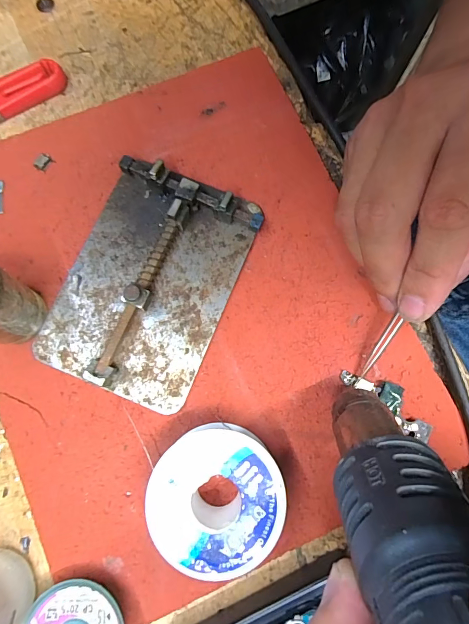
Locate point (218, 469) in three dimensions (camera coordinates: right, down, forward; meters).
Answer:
(-0.007, 0.064, 0.149)

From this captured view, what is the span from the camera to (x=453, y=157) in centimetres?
13.7

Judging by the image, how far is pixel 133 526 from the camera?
16.8 centimetres

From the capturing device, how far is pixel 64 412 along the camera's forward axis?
17.7 centimetres

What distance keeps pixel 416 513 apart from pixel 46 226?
0.203 metres

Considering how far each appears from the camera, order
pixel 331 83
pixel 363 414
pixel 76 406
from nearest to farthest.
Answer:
1. pixel 363 414
2. pixel 76 406
3. pixel 331 83

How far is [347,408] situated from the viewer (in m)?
0.149

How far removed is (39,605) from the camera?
151mm

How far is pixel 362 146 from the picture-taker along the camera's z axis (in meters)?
0.167

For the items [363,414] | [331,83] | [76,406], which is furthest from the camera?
[331,83]

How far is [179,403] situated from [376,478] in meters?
0.098

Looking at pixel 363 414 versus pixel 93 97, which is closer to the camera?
pixel 363 414

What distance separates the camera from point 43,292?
18.9 cm

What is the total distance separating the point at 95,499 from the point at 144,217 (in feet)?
0.462

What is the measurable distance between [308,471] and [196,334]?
0.085 m

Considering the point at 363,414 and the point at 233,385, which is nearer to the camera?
the point at 363,414

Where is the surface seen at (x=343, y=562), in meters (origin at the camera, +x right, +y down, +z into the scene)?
(0.032, 0.074, 0.108)

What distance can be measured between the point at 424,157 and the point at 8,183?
8.10 inches

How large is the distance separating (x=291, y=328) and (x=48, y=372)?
124 mm

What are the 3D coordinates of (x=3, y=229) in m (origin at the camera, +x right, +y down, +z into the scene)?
(-0.123, -0.044, 0.194)

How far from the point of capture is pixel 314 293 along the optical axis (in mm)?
192

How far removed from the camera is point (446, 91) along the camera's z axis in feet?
0.454

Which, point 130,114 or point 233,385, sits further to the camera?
point 130,114
